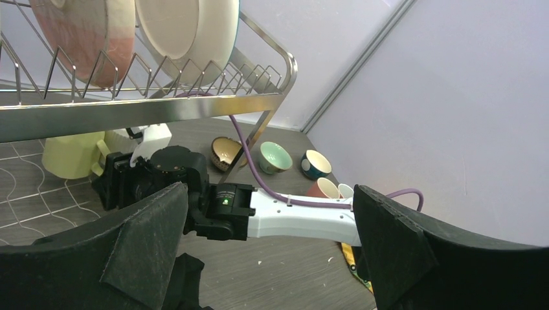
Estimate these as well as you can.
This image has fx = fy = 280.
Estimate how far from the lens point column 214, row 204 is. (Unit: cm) 40.0 cm.
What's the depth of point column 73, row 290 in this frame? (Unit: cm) 6.5 cm.
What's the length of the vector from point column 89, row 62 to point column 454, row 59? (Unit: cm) 96.9 cm.
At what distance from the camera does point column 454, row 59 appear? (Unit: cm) 85.2 cm.
